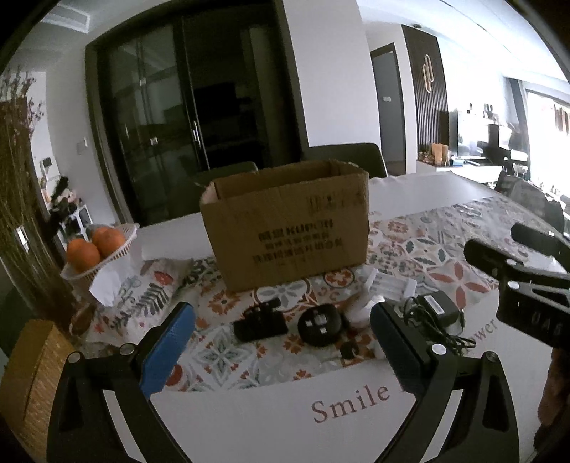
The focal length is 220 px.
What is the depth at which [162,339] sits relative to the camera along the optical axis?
7.2 centimetres

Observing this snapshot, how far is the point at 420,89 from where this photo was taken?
6.012 feet

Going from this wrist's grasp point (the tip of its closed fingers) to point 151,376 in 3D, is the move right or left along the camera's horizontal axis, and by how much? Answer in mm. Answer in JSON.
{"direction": "left", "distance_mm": 48}

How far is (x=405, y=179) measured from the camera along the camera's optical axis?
684mm

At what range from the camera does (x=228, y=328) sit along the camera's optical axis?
0.908 ft

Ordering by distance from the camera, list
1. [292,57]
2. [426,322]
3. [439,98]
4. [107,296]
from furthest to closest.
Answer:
[439,98], [292,57], [107,296], [426,322]

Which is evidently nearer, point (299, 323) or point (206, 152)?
point (299, 323)

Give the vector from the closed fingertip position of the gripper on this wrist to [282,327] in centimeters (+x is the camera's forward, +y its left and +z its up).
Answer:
(12.5, 0.0, -7.0)

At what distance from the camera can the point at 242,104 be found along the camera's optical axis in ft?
4.466

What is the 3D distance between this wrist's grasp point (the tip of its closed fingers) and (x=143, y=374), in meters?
0.091

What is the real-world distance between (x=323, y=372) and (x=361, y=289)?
12.2 centimetres

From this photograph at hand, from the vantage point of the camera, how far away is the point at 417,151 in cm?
228.9

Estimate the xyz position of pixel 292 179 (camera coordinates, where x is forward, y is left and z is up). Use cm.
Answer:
(39.5, -1.8, 11.6)

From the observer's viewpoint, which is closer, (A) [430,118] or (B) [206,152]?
(B) [206,152]

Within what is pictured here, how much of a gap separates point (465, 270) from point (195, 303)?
1.509ft

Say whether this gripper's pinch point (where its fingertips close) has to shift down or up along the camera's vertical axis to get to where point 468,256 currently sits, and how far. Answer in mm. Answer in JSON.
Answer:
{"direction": "up", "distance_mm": 25}

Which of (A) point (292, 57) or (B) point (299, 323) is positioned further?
(A) point (292, 57)

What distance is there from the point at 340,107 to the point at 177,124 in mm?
1157

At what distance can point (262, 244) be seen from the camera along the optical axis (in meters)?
0.292

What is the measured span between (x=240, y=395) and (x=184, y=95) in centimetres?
166.3

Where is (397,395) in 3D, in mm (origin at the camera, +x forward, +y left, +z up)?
(160, -118, -156)

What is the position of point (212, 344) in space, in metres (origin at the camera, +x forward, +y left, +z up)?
(0.256, 0.092, -0.135)

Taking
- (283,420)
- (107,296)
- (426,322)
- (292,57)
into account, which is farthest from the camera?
(292,57)

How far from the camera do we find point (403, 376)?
0.062 meters

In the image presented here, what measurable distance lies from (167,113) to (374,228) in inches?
61.31

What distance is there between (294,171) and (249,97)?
136.9cm

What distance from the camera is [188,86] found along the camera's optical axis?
113.6 cm
